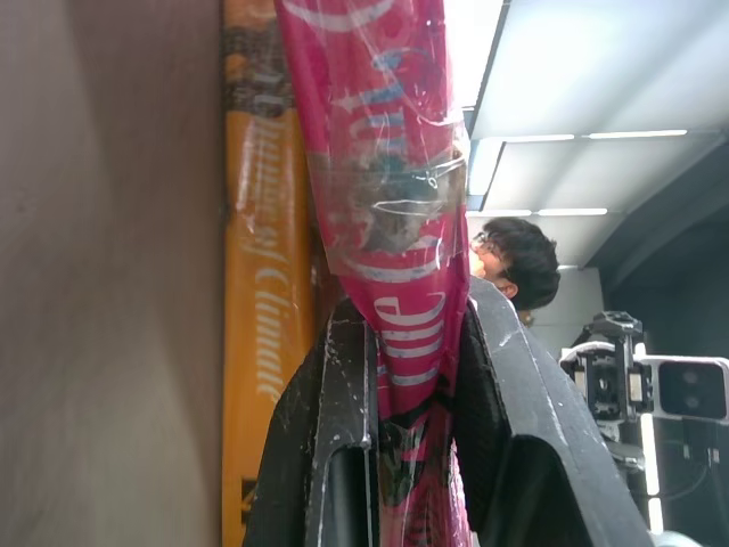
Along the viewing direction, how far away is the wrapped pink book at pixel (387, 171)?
6.4 cm
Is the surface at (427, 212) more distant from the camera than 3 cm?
yes
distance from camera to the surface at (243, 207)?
11.5 cm
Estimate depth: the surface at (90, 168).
7.7 cm
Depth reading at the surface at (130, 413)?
8.5 cm
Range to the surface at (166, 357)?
9.6 cm
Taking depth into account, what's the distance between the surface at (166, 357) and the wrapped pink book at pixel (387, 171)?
6.5 cm
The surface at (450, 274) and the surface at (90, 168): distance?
6.4 cm
